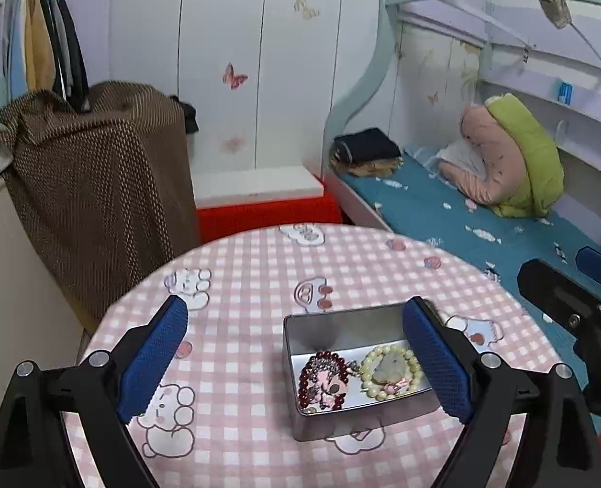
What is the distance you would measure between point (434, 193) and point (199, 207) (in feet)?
3.590

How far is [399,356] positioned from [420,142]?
1.743 meters

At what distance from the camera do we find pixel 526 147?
1038 mm

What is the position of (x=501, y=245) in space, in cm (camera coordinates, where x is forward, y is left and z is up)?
(96.8, -79.6, -2.4)

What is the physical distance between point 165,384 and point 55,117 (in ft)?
2.688

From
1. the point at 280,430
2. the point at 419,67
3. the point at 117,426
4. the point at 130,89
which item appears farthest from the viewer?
the point at 419,67

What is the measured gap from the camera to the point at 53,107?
659 mm

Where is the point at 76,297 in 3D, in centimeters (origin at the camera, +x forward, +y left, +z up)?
(80.4, 78.3, -20.9)

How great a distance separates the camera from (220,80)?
119.7 centimetres

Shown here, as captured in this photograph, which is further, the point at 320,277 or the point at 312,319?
the point at 320,277

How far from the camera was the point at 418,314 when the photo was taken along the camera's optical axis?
3.97 inches

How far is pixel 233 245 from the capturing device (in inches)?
17.08

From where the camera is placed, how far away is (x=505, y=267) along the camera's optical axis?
0.853 metres

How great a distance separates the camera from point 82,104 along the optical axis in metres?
0.885

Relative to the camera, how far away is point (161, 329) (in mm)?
91

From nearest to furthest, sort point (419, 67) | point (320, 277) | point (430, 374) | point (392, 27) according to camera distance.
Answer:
point (430, 374) → point (320, 277) → point (392, 27) → point (419, 67)

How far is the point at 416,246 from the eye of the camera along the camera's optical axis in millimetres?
455

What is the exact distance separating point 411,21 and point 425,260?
1.535m

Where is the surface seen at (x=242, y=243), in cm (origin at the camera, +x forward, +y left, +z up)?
(43.7, 8.7, 0.1)

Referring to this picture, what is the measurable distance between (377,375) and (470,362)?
21.2 centimetres

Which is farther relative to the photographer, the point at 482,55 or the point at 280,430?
the point at 482,55

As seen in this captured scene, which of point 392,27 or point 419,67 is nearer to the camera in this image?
point 392,27

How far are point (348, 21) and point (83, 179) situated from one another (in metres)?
1.392
